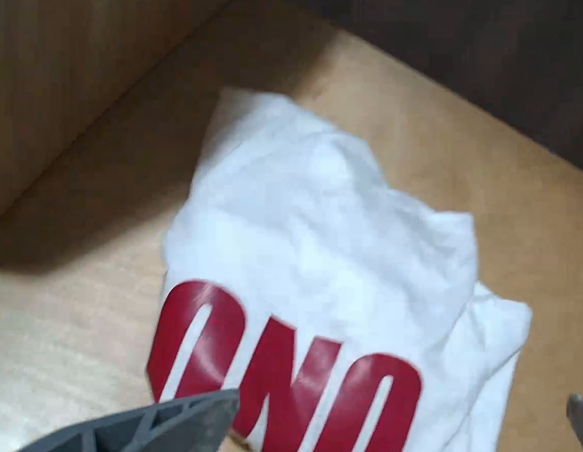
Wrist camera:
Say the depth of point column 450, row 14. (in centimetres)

89.3 cm

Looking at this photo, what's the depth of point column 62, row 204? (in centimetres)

28.1 cm

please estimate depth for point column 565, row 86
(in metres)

0.897 m

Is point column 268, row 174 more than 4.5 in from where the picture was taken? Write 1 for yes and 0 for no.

1

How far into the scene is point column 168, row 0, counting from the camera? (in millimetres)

319 mm

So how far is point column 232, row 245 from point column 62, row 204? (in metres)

0.101 m

